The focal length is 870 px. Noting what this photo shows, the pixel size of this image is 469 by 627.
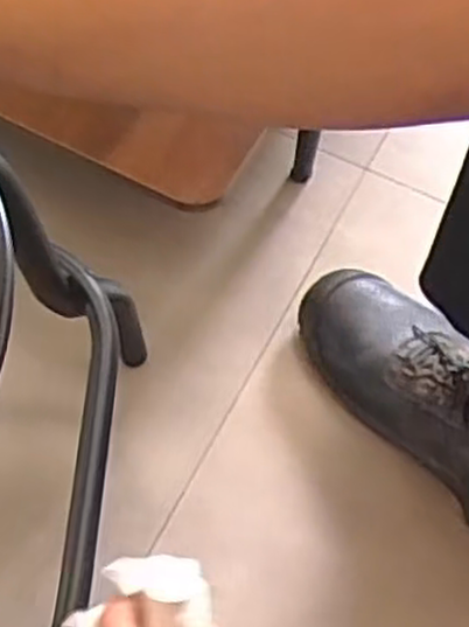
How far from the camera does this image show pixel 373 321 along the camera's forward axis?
76.6 cm

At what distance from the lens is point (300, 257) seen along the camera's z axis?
0.873 metres

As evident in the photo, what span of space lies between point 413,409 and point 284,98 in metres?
0.417

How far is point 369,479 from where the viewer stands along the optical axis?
76.8cm

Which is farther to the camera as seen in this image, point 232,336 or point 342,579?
point 232,336

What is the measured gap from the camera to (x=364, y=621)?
72.3 centimetres

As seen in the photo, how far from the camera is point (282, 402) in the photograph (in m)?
0.783

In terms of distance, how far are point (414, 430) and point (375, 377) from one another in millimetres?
55

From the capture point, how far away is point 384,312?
770 mm

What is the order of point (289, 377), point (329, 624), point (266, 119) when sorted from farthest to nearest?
1. point (289, 377)
2. point (329, 624)
3. point (266, 119)

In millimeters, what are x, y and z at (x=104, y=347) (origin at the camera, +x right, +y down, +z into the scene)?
(-89, 23, 590)

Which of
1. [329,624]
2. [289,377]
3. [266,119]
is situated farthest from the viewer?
[289,377]

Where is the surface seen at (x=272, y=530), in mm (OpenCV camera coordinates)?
(30, 177, 739)

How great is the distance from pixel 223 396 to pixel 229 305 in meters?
0.098

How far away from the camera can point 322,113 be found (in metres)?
0.346

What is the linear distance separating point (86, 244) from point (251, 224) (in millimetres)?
169

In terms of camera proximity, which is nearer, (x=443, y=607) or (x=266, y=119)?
(x=266, y=119)

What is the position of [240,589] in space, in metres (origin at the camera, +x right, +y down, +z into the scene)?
(0.004, 0.219, 0.722)

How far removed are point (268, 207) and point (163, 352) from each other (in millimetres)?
185

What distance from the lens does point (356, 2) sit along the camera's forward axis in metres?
0.309

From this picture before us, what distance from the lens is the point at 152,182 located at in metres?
0.692

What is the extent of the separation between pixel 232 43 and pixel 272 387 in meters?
0.488
